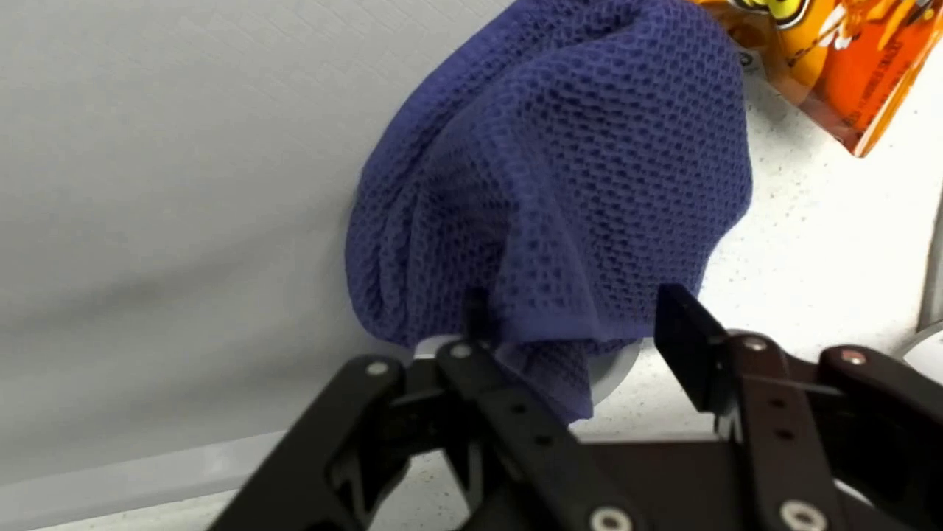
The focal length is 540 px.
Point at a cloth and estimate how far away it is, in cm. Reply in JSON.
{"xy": [555, 189], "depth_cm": 17.6}
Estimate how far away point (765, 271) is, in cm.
28.9
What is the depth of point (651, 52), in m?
0.170
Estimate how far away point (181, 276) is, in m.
0.244
